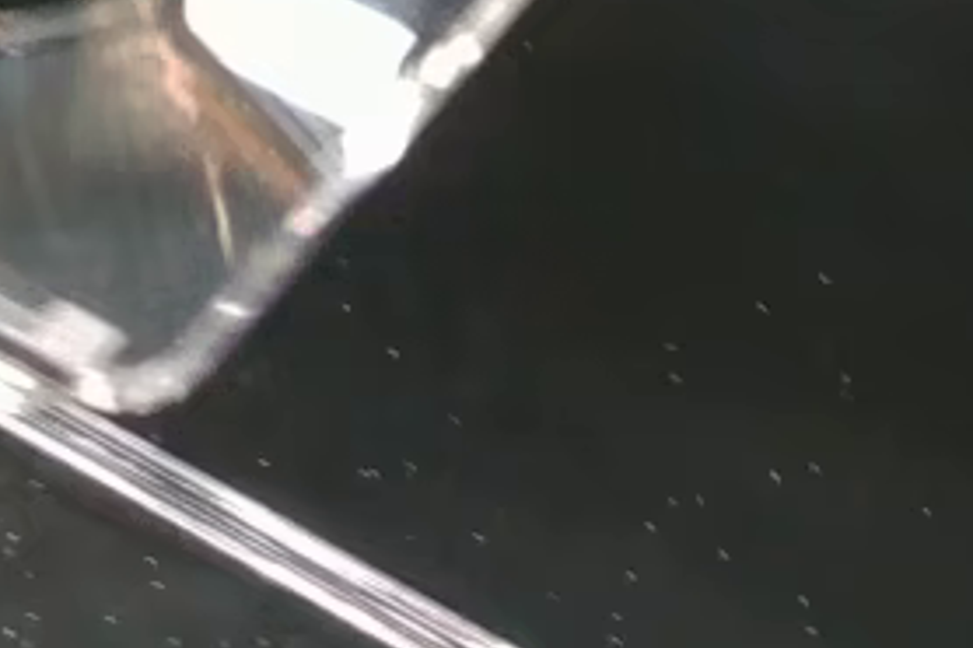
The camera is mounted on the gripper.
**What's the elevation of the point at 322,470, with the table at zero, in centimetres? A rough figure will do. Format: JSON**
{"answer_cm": 0}

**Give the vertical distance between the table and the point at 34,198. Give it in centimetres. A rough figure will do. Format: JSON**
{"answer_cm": 19}

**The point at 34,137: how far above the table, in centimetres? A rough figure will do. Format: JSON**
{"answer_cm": 19}

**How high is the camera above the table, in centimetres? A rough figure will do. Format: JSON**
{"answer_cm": 30}

